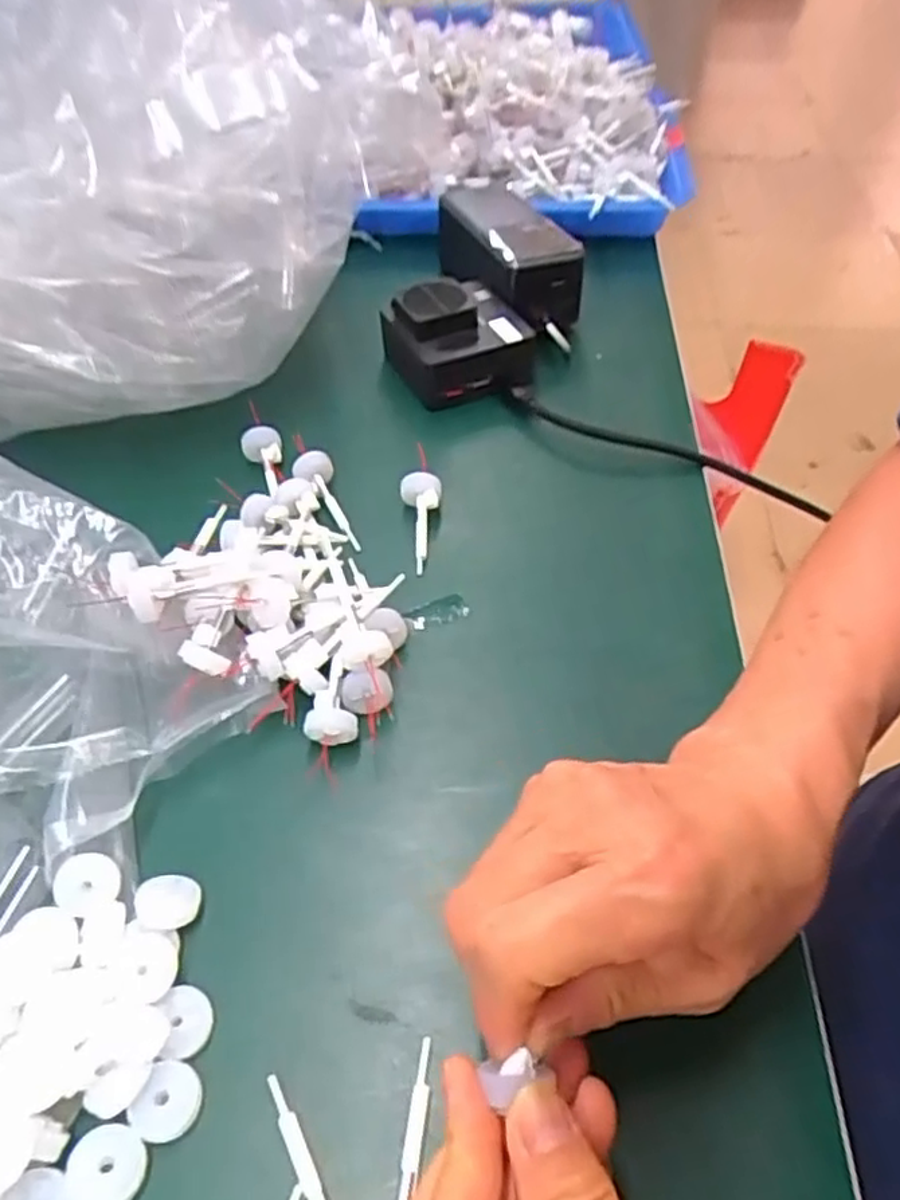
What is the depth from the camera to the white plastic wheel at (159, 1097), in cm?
24.4
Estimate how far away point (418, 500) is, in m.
0.403
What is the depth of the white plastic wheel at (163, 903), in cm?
28.3
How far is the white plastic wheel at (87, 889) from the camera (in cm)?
28.4
